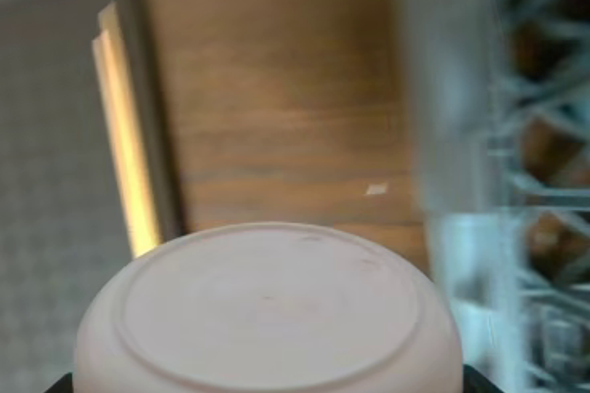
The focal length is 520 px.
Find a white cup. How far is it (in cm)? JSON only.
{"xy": [270, 377], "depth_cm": 7.5}
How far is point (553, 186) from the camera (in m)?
0.290
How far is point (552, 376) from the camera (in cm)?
29.1
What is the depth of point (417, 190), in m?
0.302
